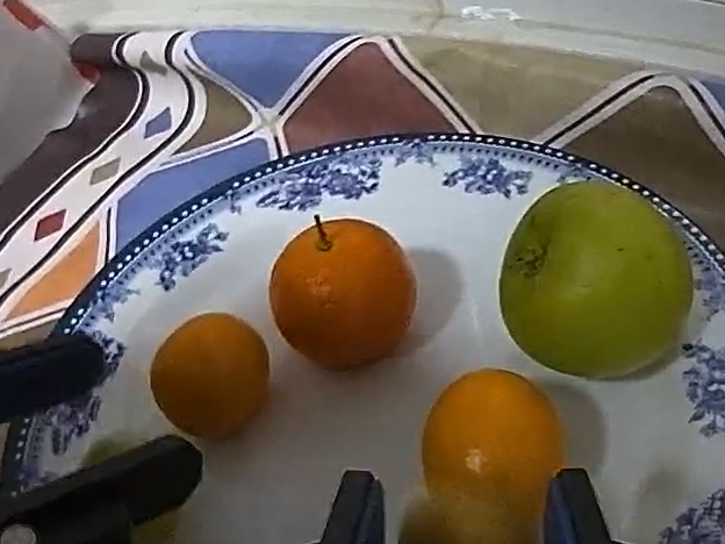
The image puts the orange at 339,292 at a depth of 183 millimeters.
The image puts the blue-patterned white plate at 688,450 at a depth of 165 millimeters.
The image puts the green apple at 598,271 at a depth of 163 millimeters.
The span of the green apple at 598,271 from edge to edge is 47 millimeters.
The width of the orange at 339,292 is 40 millimeters.
